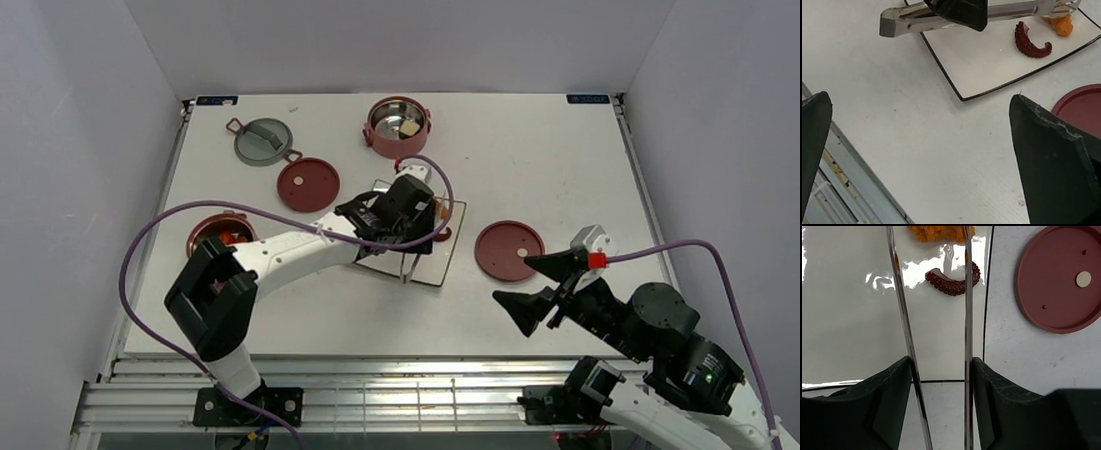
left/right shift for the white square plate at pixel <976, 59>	64mm right
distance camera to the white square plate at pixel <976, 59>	464mm
